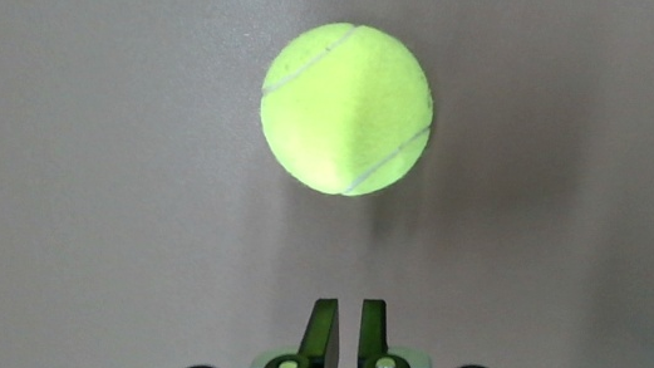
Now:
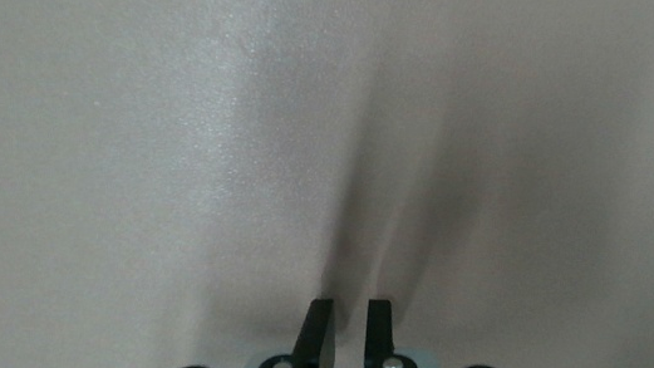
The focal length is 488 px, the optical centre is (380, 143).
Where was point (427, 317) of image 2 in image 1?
out of view
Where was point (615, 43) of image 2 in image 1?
out of view
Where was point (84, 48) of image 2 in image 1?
out of view
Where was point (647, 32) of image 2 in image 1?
out of view
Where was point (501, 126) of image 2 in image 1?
out of view
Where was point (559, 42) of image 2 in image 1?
out of view
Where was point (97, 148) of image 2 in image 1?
out of view
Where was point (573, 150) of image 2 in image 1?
out of view
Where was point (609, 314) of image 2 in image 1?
out of view
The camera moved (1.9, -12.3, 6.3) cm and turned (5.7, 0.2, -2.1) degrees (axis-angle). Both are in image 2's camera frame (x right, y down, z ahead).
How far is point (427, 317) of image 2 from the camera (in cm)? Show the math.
Same point in image 1: out of view, so can't triangulate
Depth ≈ 15.5 cm
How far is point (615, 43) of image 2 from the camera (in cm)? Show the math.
Same point in image 1: out of view, so can't triangulate
Depth ≈ 15.3 cm
